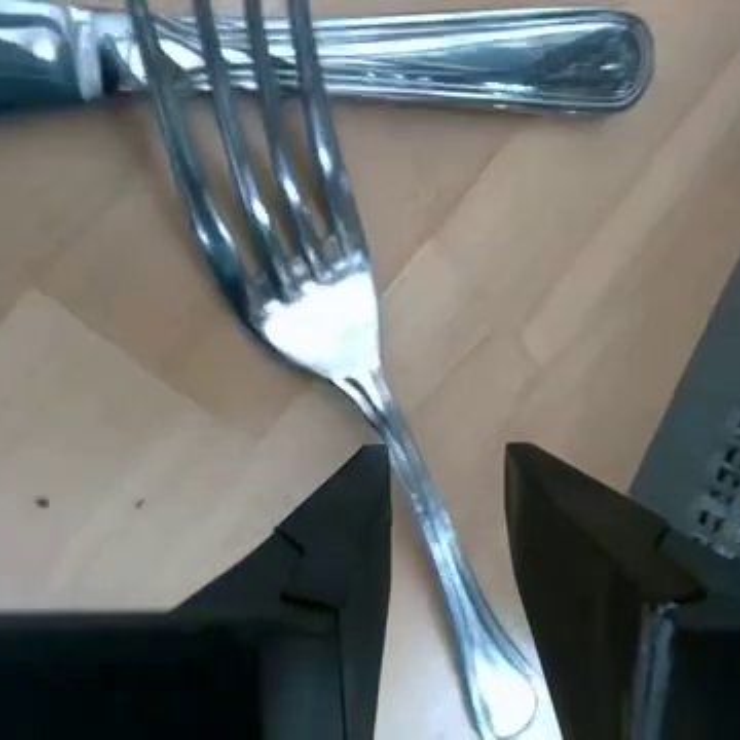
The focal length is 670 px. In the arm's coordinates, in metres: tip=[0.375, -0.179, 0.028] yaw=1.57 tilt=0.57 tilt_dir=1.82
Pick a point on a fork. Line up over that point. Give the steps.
Fork: at (319, 309)
Going straight down, the gripper lands at: (351, 434)
Error right in the image ≈ -0.008 m
Error up in the image ≈ 0.026 m
Image right, in the arm's axes = (cos(yaw), sin(yaw)) = (cos(1.57), sin(1.57)) = (0.001, 1.000)
Image up, in the arm's axes = (-sin(yaw), cos(yaw)) = (-1.000, 0.001)
Move = error right × image right + error up × image up = -0.008 × (0.001, 1.000) + 0.026 × (-1.000, 0.001) = (-0.026, -0.008) m
New position = tip + move = (0.375, -0.179) + (-0.026, -0.008) = (0.349, -0.187) m
Length of the move = √((-0.026)² + (-0.008)²) = 0.027 m
Lined up to begin with (within 0.02 m)? 0.027 ≥ 0.02, so no
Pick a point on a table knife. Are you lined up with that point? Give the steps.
Table knife: at (340, 52)
Going straight down, the gripper lands at: (351, 434)
Error right in the image ≈ -0.005 m
Error up in the image ≈ 0.069 m
Image right, in the arm's axes = (cos(yaw), sin(yaw)) = (cos(1.57), sin(1.57)) = (0.001, 1.000)
Image up, in the arm's axes = (-sin(yaw), cos(yaw)) = (-1.000, 0.001)
Move = error right × image right + error up × image up = -0.005 × (0.001, 1.000) + 0.069 × (-1.000, 0.001) = (-0.069, -0.005) m
New position = tip + move = (0.375, -0.179) + (-0.069, -0.005) = (0.306, -0.184) m
Length of the move = √((-0.069)² + (-0.005)²) = 0.069 m
Lined up (within 0.02 m)? 0.069 ≥ 0.02, so no
